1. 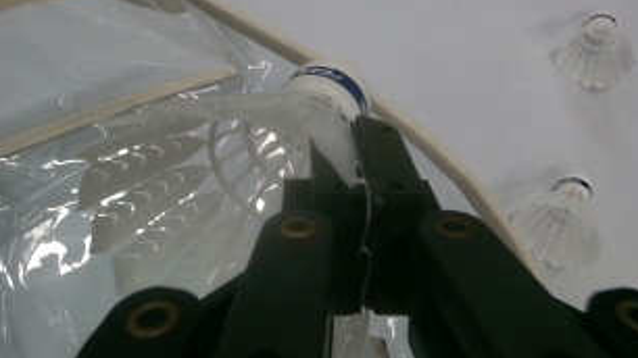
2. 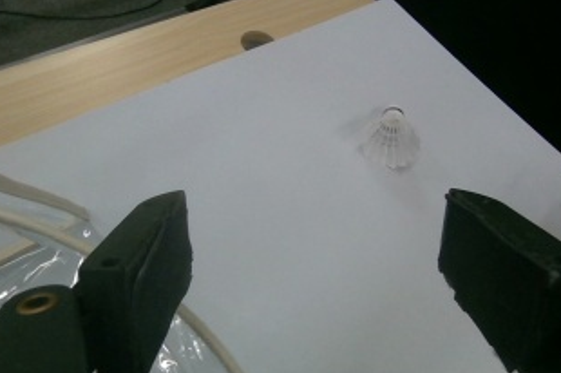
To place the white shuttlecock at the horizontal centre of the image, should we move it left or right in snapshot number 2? left
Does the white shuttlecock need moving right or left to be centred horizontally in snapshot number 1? left
